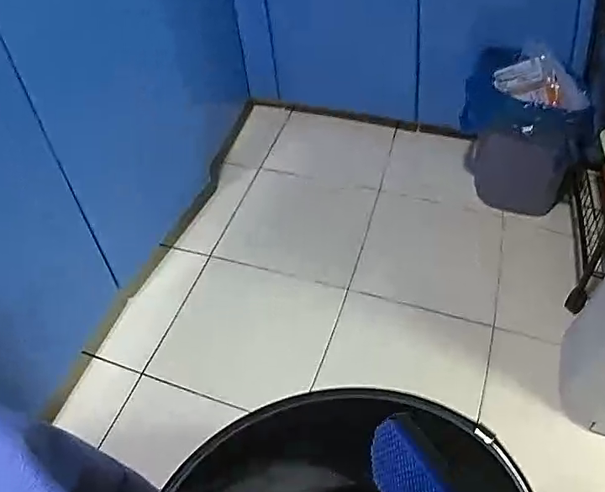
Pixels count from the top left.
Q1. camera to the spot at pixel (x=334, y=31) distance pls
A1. 47 inches.

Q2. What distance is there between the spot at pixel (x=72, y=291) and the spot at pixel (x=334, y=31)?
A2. Around 34 inches.

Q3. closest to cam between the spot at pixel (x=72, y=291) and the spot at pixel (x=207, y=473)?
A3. The spot at pixel (x=207, y=473) is closer to the camera.

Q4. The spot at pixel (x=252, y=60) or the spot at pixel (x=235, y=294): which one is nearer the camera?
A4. Going with the spot at pixel (x=235, y=294).

